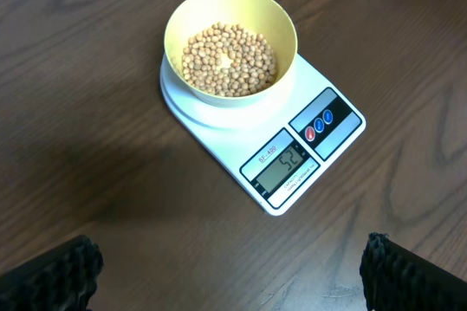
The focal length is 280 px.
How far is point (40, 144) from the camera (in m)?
0.299
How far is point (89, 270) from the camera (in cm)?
9.1
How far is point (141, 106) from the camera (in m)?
0.317
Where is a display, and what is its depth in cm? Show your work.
Pixel: (286, 163)
Opposite edges: (262, 185), (297, 153)
Apparent size = sqrt((297 - 262)**2 + (185 - 153)**2) = 47 px
Actual size ~ 5.0 cm
Distance = focal length * actual size / apparent size = 280 * 5.0 / 47 = 29.8 cm
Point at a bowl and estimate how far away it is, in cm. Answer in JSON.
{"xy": [257, 13], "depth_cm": 28.2}
